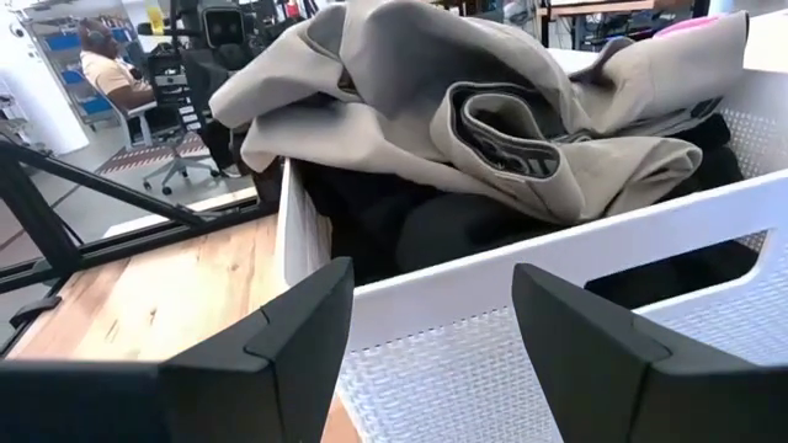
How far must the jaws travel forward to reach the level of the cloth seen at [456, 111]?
0.138 m
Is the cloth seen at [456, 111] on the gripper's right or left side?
right
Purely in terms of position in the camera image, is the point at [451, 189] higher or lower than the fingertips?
higher
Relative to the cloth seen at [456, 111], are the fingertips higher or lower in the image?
lower
